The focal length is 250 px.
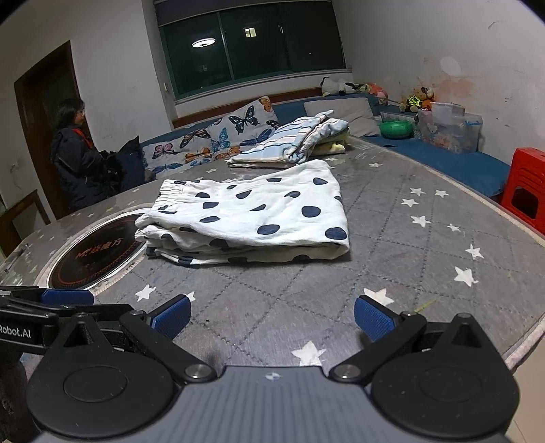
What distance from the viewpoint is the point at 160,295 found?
22.7 cm

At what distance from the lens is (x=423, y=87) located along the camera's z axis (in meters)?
1.46

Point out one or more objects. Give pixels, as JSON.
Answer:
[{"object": "person", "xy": [75, 153]}]

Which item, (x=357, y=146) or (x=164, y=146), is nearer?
(x=357, y=146)

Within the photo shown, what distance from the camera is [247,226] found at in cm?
23.7

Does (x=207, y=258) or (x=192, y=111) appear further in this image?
(x=192, y=111)

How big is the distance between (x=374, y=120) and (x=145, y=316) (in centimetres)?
221.9

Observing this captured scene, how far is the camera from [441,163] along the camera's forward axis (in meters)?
1.13

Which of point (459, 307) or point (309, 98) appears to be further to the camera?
point (309, 98)

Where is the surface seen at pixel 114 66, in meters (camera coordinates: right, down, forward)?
(-1.406, -1.493, 1.516)

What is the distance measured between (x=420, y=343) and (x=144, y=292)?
0.812 ft

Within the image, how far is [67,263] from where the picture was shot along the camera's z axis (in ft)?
1.12

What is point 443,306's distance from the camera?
0.496 ft

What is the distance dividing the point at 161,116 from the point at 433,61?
7.521 feet

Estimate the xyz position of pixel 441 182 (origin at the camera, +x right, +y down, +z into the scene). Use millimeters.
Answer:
(253, -79, 311)

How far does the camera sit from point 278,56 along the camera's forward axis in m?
2.37

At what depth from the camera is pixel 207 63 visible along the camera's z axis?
2.25 m

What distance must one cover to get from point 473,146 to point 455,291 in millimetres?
1679
